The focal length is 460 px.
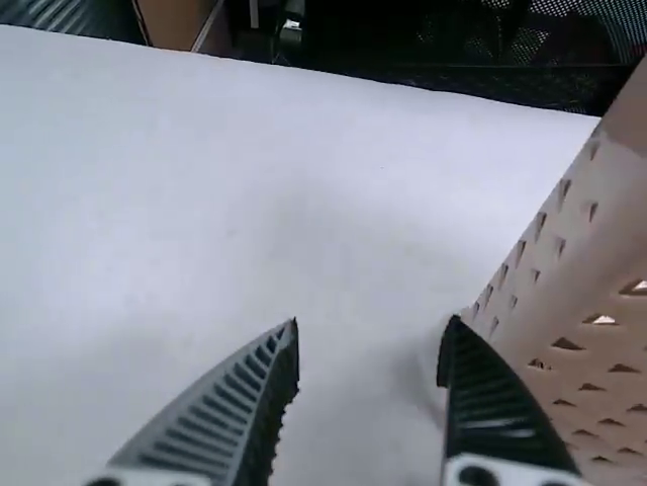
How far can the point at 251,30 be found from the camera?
137.7 cm

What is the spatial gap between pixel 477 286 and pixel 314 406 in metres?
0.113

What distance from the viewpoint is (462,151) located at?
12.51 inches

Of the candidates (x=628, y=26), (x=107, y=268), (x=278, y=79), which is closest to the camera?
(x=107, y=268)

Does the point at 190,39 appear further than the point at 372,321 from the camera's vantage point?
Yes

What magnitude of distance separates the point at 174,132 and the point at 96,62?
0.312 feet

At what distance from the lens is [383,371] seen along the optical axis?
220 mm

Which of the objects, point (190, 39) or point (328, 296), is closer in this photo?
point (328, 296)

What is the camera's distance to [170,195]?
0.269 m

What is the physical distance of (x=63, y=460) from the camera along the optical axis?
0.606 feet

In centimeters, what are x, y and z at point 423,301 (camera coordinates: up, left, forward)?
(-3.1, -5.4, 24.5)

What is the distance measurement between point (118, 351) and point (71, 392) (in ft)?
0.081

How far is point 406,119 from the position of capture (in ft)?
1.090

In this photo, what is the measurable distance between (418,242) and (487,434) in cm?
18.7

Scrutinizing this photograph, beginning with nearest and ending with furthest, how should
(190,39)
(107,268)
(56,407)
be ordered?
(56,407)
(107,268)
(190,39)

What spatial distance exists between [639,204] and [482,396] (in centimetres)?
5.2

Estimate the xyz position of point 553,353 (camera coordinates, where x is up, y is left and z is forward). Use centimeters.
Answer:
(-3.2, -6.7, 13.4)

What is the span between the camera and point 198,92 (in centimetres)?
32.6

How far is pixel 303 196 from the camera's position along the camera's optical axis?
0.279m

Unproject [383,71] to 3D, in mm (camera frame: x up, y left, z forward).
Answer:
(204, -72, 544)

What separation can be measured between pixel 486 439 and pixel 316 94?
0.294 metres

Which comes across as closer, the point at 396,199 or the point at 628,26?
the point at 396,199

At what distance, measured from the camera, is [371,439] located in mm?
201
